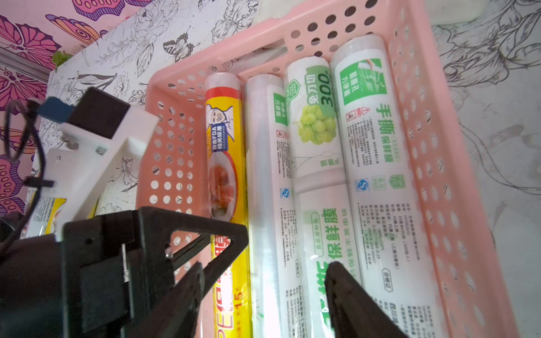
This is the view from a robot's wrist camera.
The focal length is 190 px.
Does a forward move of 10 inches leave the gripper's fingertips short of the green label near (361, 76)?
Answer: No
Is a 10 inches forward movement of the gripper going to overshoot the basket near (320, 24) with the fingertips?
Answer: Yes
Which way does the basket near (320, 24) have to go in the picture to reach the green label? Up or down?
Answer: Down
